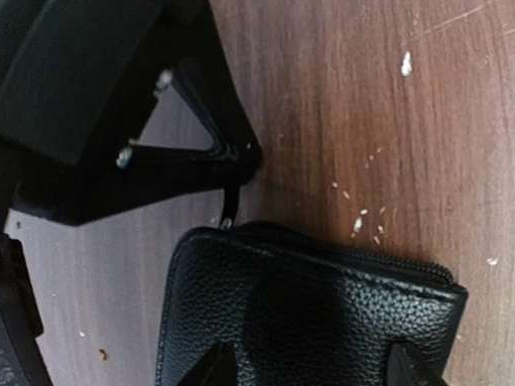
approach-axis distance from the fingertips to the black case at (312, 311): 0.9cm
